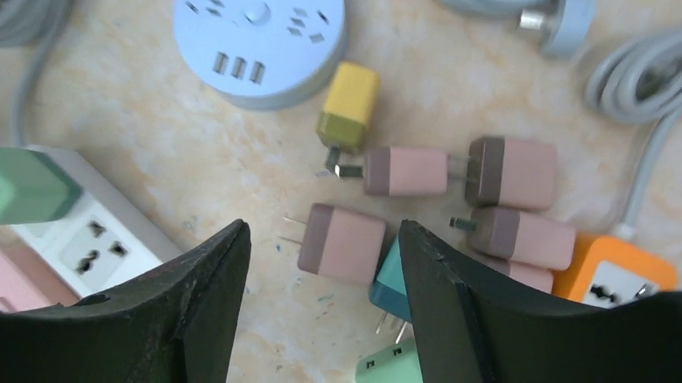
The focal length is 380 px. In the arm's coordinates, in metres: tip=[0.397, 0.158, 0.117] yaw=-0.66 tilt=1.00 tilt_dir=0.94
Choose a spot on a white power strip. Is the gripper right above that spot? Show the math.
White power strip: pixel (103, 245)
Going straight down, the gripper lands at: (333, 227)
Gap right in the image: about -0.138 m
Gap up in the image: about -0.012 m
Image right, in the arm's axes = (cos(yaw), sin(yaw)) = (cos(-0.66), sin(-0.66)) = (0.790, -0.613)
Image up, in the arm's axes = (-sin(yaw), cos(yaw)) = (0.613, 0.790)
Move = gap right * image right + gap up * image up = -0.138 * (0.790, -0.613) + (-0.012) * (0.613, 0.790) = (-0.116, 0.075) m
Goal = tip + move = (0.397, 0.158) + (-0.116, 0.075) = (0.281, 0.233) m
Distance to move = sqrt((-0.116)^2 + 0.075^2) = 0.138 m
Lined up (within 0.02 m)? 0.138 >= 0.02, so no
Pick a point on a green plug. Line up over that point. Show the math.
Green plug: pixel (21, 190)
Going straight down, the gripper lands at: (333, 227)
Gap right in the image: about -0.153 m
Gap up in the image: about 0.017 m
Image right, in the arm's axes = (cos(yaw), sin(yaw)) = (cos(-0.66), sin(-0.66)) = (0.790, -0.613)
Image up, in the arm's axes = (-sin(yaw), cos(yaw)) = (0.613, 0.790)
Move = gap right * image right + gap up * image up = -0.153 * (0.790, -0.613) + 0.017 * (0.613, 0.790) = (-0.110, 0.107) m
Goal = tip + move = (0.397, 0.158) + (-0.110, 0.107) = (0.287, 0.265) m
Distance to move = sqrt((-0.110)^2 + 0.107^2) = 0.153 m
Already lined up (within 0.02 m)? 0.153 >= 0.02, so no
